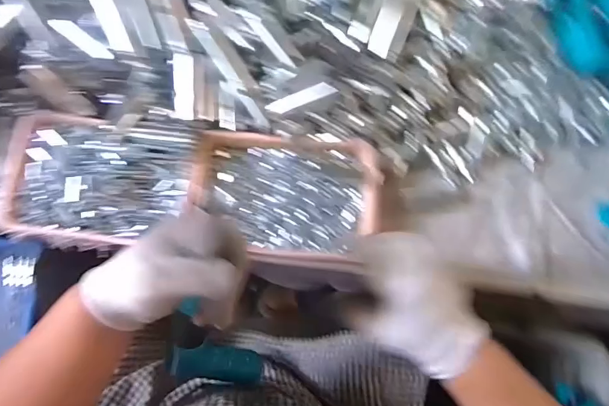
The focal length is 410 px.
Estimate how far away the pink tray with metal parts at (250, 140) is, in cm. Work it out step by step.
Opposite edges: (187, 200), (382, 200)
Real size ≈ 22.4 cm
Apparent size = 382 - 187 = 195 px
Depth = focal length * real size / apparent size = 410 * 22.4 / 195 = 47.1 cm
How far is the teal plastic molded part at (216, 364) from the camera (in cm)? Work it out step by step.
Opposite edges: (171, 360), (263, 366)
Real size ≈ 9.9 cm
Apparent size = sqrt((263 - 171)^2 + (366 - 360)^2) = 92 px
Depth = focal length * real size / apparent size = 410 * 9.9 / 92 = 44.1 cm
